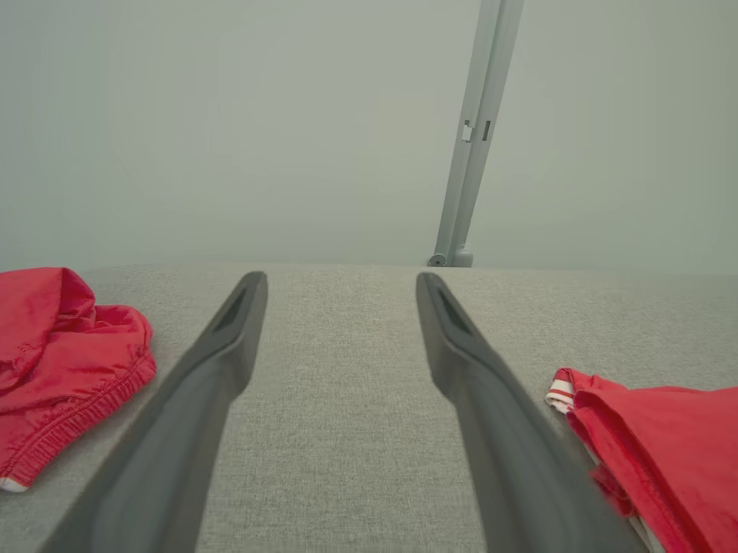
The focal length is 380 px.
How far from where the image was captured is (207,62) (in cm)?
56.3

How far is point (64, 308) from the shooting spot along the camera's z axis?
0.28 meters

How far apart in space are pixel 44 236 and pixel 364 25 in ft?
2.35

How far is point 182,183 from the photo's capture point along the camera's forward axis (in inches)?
25.68

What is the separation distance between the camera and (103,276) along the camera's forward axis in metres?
0.39

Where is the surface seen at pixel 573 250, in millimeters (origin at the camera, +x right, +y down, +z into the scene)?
(429, -57, 835)

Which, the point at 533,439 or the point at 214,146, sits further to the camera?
the point at 214,146

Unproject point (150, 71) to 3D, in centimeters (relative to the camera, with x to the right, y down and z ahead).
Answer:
(-35.2, -33.2, 55.6)

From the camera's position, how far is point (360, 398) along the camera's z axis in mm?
273

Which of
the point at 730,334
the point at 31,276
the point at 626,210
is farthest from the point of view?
the point at 626,210

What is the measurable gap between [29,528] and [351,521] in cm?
17.2

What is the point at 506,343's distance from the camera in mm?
342

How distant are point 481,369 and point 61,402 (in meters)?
0.25

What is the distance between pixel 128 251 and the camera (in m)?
0.70

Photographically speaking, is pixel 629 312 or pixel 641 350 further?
pixel 629 312

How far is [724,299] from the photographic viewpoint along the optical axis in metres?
0.47

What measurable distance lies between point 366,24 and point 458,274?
1.372ft

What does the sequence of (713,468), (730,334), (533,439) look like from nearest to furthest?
(533,439)
(713,468)
(730,334)

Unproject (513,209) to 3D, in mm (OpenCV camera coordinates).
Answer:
(285, -135, 772)

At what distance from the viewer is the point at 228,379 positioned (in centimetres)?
7.6

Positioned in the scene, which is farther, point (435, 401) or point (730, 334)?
point (730, 334)

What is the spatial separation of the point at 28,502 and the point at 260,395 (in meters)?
0.14

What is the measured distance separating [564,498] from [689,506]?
0.660 ft
